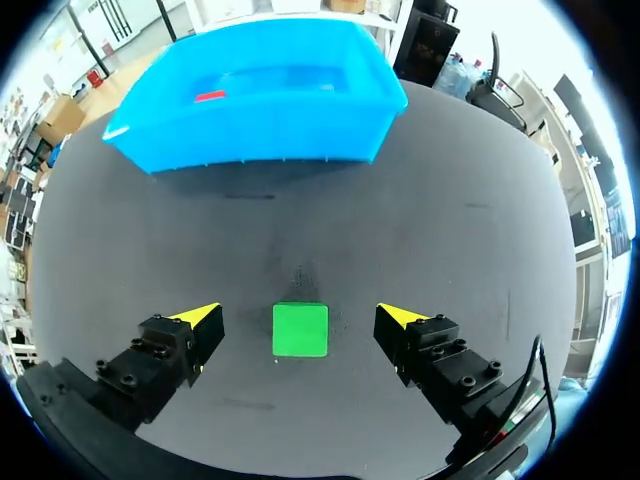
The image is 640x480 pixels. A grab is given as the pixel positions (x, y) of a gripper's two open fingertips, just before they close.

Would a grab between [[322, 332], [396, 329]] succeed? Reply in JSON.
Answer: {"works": false, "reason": "finger_hits_object"}

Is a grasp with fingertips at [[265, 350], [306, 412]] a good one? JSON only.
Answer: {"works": false, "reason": "finger_hits_object"}

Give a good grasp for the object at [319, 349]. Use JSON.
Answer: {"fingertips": [[260, 323], [340, 325]]}

